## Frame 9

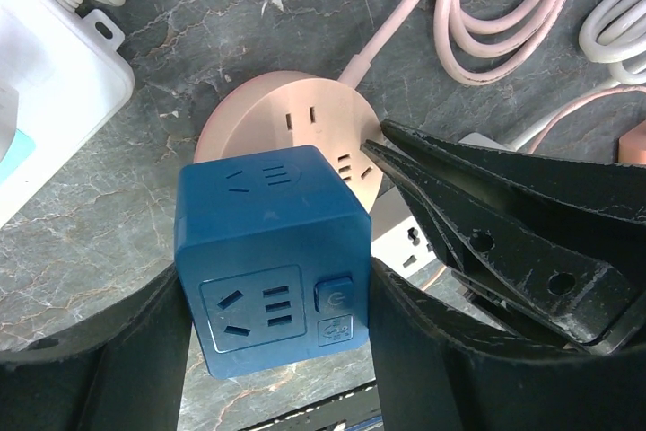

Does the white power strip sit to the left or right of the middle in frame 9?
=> Left
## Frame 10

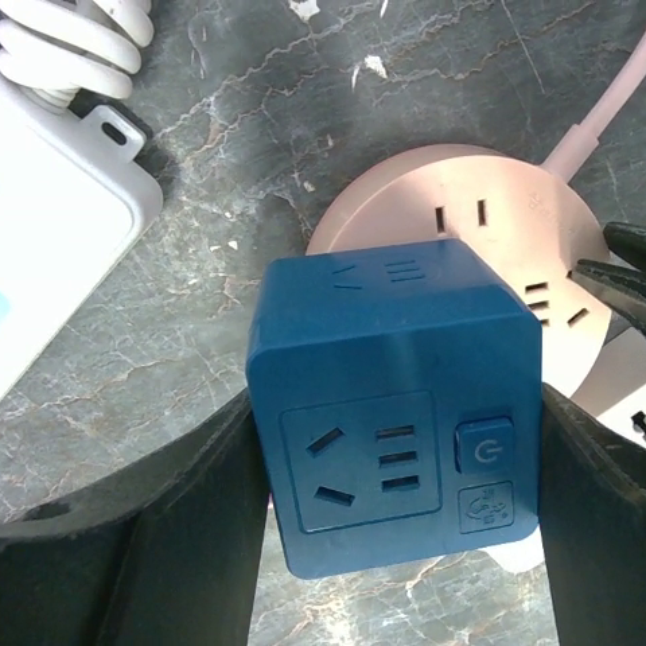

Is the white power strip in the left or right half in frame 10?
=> Left
